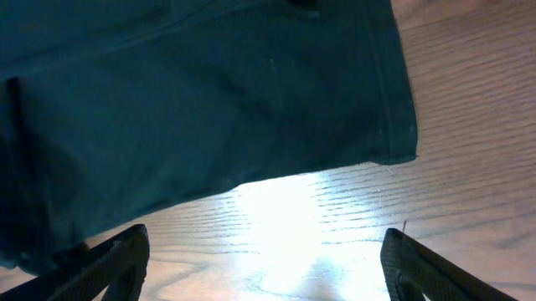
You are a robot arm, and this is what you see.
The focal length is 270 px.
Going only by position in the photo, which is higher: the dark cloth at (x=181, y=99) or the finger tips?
the dark cloth at (x=181, y=99)
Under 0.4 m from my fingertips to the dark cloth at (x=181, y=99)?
yep
